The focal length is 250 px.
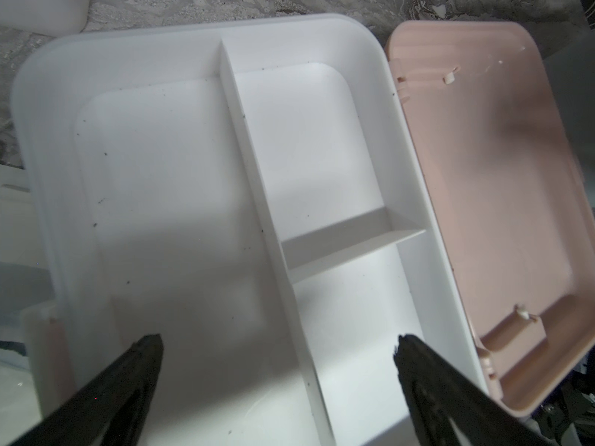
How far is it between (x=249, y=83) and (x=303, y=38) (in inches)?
1.69

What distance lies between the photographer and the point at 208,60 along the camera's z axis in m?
0.15

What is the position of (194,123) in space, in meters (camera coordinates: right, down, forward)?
(-0.062, -0.057, 0.144)

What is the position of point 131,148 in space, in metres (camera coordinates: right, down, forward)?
(-0.103, -0.044, 0.147)

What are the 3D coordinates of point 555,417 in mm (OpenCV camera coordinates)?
(268, 190, 288)

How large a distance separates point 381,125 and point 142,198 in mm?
148

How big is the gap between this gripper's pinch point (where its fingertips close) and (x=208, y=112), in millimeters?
132

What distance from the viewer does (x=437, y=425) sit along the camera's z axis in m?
0.09

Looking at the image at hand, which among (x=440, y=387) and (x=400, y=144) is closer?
(x=440, y=387)

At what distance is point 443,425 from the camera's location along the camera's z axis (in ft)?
0.28

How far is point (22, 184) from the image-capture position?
173mm

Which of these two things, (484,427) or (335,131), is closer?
(484,427)

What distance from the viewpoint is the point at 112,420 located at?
0.250 feet

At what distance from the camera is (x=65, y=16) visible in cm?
19.0

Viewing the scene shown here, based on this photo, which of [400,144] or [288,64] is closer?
[400,144]

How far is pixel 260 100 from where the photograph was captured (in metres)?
0.16

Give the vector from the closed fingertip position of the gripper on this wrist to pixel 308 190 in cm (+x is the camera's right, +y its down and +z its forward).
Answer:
(1.2, -6.5, 5.3)

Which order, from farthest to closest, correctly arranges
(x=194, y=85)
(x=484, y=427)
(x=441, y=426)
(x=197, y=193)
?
(x=194, y=85), (x=197, y=193), (x=441, y=426), (x=484, y=427)

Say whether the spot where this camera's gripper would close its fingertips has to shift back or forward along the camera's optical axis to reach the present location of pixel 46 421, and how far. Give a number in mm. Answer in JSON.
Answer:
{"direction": "back", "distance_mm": 40}

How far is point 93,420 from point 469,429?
95mm

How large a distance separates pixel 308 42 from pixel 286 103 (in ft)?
0.13

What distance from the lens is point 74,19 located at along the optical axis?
192 mm

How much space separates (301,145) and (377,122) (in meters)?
0.05

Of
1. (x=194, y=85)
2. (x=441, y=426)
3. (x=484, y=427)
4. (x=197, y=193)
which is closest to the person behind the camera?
(x=484, y=427)

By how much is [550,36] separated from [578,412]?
1.533 ft

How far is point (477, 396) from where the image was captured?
0.07 m

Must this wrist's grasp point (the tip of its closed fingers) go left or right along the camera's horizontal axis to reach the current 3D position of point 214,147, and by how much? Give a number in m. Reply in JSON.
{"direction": "left", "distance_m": 0.044}
